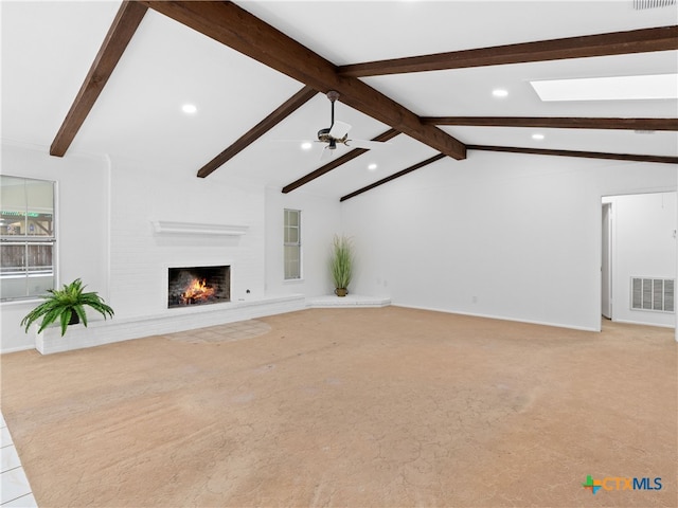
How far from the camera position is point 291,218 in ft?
27.2

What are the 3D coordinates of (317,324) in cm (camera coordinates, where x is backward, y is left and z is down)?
(-625, 36, 116)

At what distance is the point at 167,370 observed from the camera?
12.8ft

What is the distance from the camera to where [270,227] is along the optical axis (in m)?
7.71

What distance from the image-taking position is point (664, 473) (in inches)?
83.8

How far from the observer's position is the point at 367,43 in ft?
10.5

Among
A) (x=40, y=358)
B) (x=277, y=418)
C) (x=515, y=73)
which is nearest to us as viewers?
(x=277, y=418)

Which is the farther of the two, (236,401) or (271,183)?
(271,183)

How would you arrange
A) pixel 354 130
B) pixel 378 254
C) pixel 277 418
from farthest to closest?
pixel 378 254 > pixel 354 130 > pixel 277 418

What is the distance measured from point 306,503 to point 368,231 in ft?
23.1

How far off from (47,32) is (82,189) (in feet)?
8.76

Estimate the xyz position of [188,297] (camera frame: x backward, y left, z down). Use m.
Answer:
(-6.50, 2.58, 0.75)

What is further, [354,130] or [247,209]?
[247,209]

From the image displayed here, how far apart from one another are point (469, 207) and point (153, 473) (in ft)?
21.1

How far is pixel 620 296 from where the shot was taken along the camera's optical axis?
6.47 metres

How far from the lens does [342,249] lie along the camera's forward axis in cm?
884

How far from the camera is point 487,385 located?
3453 millimetres

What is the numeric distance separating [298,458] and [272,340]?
2.96m

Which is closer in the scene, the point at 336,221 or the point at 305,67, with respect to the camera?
the point at 305,67

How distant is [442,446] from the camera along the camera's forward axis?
2.41 metres

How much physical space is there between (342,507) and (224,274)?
5.47 meters

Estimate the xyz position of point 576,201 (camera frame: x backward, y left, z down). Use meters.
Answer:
(-5.93, -3.71, -0.82)

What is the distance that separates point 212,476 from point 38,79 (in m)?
3.75
